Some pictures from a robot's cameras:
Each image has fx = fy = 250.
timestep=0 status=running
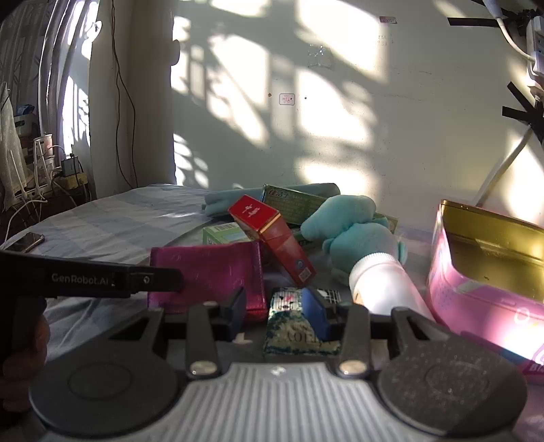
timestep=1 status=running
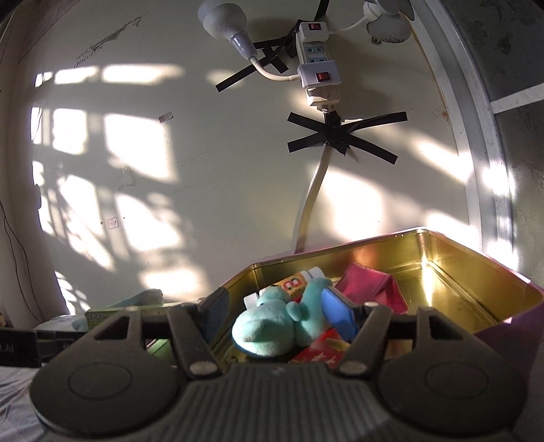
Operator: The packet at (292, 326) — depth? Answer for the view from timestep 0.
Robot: 6 inches
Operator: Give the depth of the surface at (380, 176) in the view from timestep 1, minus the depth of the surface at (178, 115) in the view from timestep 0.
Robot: -6 inches
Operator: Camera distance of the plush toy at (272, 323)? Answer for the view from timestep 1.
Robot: 9 inches
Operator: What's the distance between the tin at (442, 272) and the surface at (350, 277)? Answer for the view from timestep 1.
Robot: 6 inches
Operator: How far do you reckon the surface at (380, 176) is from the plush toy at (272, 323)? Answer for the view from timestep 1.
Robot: 13 inches
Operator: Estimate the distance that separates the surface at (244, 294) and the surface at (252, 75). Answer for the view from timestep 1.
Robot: 16 inches
